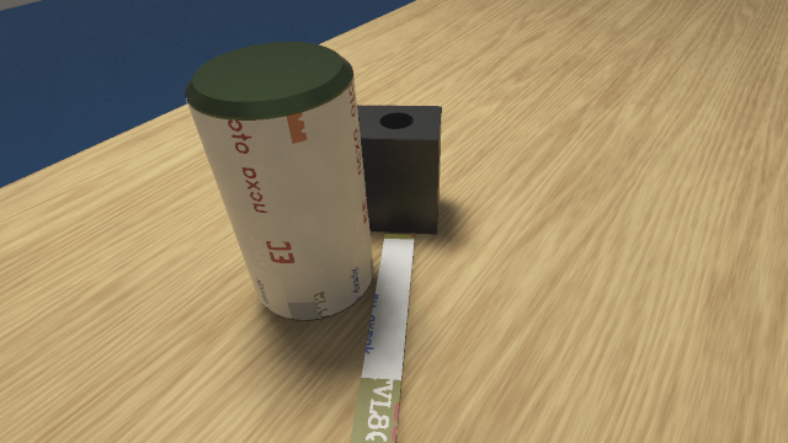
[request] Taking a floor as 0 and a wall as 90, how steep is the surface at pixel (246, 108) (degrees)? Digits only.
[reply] 45
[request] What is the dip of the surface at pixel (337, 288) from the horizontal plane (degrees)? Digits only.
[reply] 90
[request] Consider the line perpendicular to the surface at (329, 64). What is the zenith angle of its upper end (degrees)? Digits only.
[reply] 0
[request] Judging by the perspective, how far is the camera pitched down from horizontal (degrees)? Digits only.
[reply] 41
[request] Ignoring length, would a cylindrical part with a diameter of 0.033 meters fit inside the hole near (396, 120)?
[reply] No
